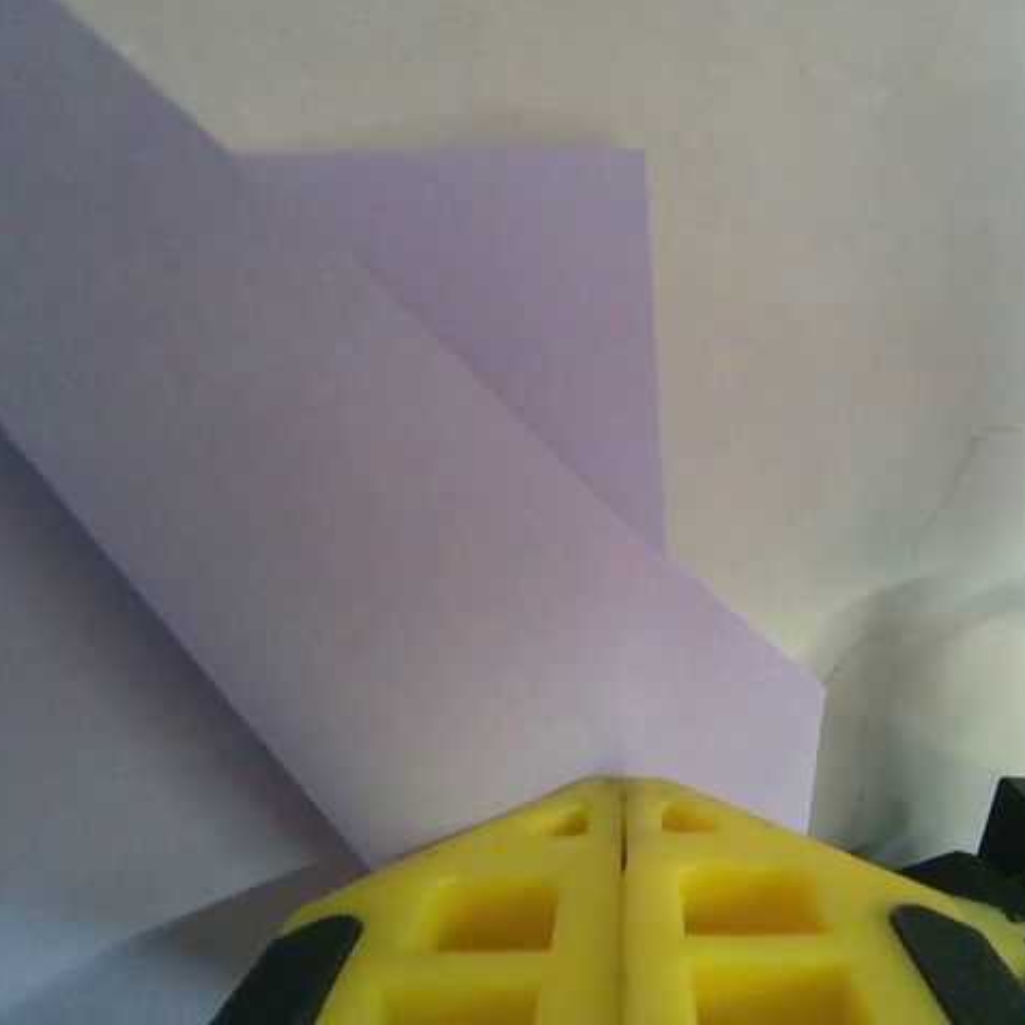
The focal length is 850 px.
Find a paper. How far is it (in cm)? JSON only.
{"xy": [445, 637], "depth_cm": 8.3}
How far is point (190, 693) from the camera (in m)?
0.075
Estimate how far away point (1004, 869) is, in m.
0.169
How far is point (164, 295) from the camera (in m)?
0.063
